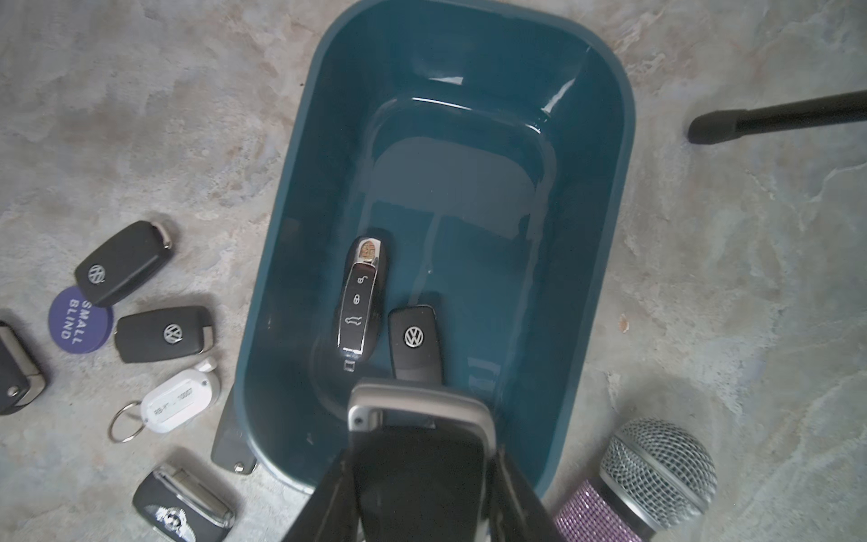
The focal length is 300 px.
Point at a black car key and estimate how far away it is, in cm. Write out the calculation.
Location: (131, 256)
Edges: (107, 240), (141, 283)
Apparent span = sqrt((141 - 107)^2 + (283 - 240)^2) = 55 px
Actual span ≈ 3.8 cm
Depth = focal length * actual span / apparent span = 300 * 3.8 / 55 = 20.7 cm
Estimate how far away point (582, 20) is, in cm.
22.3
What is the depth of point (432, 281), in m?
0.220
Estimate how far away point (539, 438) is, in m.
0.168
